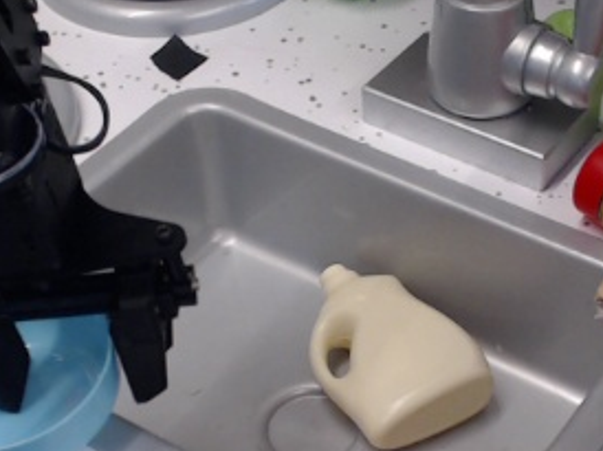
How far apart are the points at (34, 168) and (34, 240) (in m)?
0.027
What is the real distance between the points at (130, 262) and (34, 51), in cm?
7.0
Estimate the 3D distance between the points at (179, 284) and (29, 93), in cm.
8.2
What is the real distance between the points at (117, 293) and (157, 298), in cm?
1.3
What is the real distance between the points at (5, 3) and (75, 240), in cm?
8.5
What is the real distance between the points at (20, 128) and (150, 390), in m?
0.106
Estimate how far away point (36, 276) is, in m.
0.416
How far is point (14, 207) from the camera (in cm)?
39.5
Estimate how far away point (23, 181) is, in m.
0.389
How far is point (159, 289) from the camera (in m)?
0.433
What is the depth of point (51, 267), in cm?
41.4
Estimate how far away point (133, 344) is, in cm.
43.7
